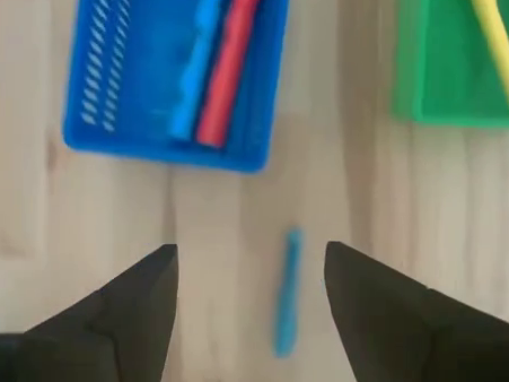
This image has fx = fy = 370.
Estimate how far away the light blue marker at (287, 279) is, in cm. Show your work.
True size ≈ 9.4 cm
Endpoints: (283, 358), (291, 227)
Size in the image = sqrt((291 - 283)^2 + (358 - 227)^2) = 131 px
Distance = focal length * true size / size in the image = 370 * 9.4 / 131 = 26.5 cm
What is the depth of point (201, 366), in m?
0.263
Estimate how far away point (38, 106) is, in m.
0.263
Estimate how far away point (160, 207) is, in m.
0.260
